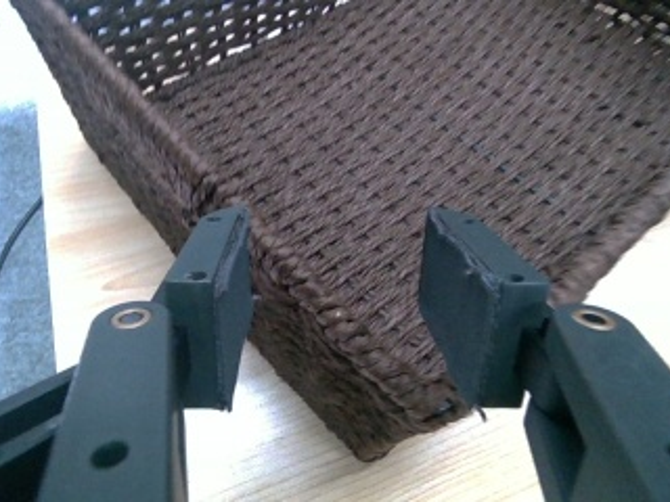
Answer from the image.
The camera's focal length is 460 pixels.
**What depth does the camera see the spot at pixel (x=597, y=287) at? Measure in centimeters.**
26.0 centimeters

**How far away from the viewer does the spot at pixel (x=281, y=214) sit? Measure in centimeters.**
25.8 centimeters

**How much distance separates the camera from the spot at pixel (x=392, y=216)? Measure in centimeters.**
26.1 centimeters

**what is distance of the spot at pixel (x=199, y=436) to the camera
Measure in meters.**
0.206 meters

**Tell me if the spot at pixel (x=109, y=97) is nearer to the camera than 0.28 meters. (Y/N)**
Y

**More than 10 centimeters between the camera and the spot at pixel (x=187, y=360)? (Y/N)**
N

